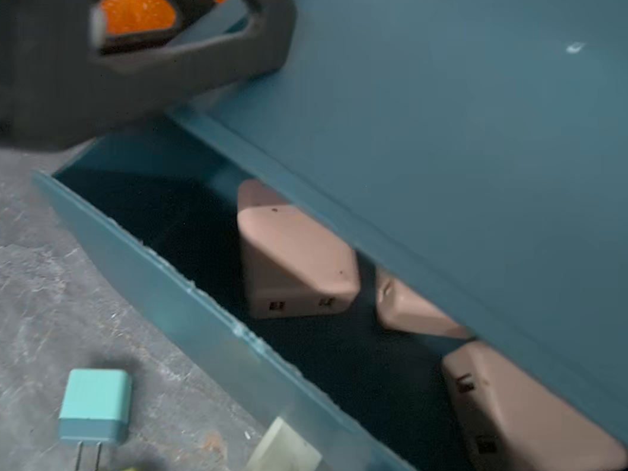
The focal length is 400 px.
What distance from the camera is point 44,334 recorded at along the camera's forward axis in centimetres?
27.4

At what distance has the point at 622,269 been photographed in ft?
0.34

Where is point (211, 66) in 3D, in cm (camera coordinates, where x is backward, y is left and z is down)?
(-9.7, 2.5, -3.8)

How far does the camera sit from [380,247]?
0.10 meters

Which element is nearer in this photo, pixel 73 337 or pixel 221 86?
pixel 221 86

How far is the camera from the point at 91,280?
11.87 inches

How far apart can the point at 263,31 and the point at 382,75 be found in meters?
0.04

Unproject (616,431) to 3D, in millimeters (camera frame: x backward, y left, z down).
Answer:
(-82, -56, 35)

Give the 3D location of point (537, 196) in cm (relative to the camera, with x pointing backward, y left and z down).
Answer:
(-11.0, -5.3, -0.8)

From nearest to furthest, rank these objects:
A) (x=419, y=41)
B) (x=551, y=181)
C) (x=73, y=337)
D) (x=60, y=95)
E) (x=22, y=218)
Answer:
(x=60, y=95) → (x=551, y=181) → (x=419, y=41) → (x=73, y=337) → (x=22, y=218)

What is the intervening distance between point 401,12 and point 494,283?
88 mm

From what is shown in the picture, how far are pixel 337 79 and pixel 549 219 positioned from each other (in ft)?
0.21

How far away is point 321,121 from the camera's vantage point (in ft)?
0.37

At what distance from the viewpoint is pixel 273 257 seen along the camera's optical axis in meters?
0.16

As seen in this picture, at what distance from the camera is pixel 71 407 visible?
232 millimetres

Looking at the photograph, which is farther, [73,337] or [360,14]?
[73,337]

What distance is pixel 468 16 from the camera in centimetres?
14.3

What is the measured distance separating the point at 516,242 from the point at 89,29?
98 millimetres

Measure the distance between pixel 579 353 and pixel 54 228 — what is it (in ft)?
1.19

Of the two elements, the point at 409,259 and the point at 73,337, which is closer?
the point at 409,259

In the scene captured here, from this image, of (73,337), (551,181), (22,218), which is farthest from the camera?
(22,218)

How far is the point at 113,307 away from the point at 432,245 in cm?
27.6

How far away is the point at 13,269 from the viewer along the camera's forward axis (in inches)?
11.58
